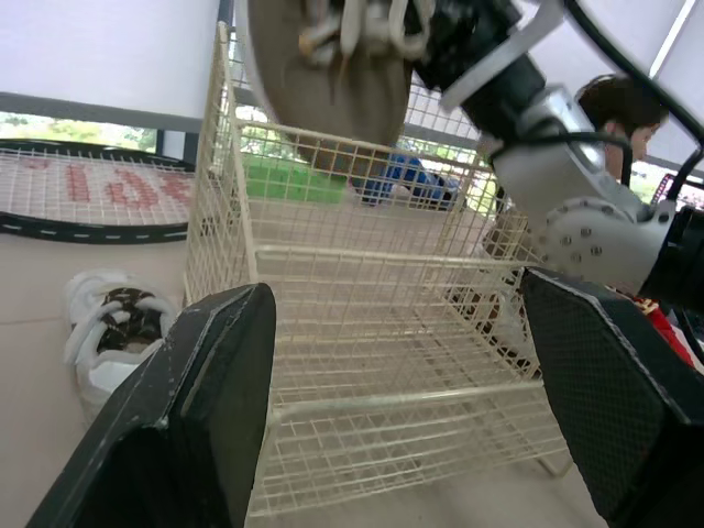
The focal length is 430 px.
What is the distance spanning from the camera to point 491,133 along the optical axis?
0.793ft

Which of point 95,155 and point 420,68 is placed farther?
point 95,155

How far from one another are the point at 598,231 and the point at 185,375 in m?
0.224

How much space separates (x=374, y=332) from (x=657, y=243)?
0.243 metres

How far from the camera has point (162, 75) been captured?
696 millimetres

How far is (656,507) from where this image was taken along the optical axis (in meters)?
0.061

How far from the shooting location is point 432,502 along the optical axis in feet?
0.836

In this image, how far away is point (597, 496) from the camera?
2.79 inches

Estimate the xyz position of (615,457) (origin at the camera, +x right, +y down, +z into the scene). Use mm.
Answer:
(40, 31, 66)

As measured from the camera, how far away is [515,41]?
216 millimetres

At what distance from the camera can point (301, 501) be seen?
9.27 inches

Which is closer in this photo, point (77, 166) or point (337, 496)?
point (337, 496)

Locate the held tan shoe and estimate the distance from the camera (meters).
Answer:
[329,77], 0.243 meters

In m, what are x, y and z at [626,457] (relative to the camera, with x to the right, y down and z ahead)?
(0.040, 0.030, 0.064)

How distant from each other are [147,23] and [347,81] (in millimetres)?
572

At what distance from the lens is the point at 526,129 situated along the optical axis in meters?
0.229

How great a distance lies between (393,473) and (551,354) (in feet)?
0.698

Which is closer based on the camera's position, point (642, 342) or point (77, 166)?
point (642, 342)
